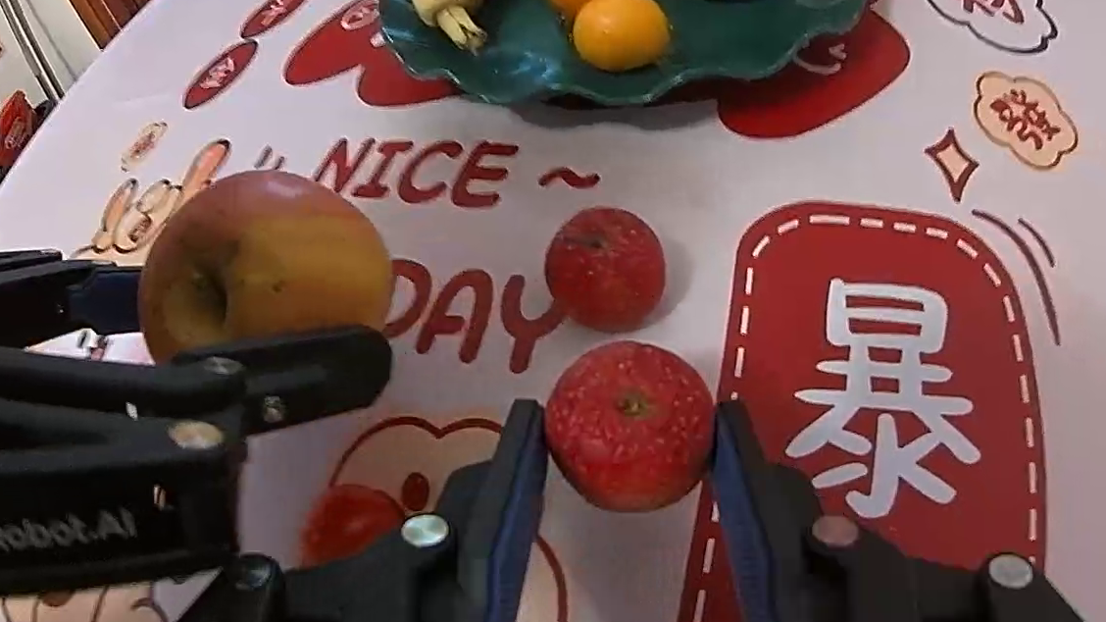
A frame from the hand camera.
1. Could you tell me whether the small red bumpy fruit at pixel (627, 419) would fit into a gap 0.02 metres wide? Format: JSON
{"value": false}
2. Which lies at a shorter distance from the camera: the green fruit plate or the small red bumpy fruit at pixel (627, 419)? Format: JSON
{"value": "small red bumpy fruit"}
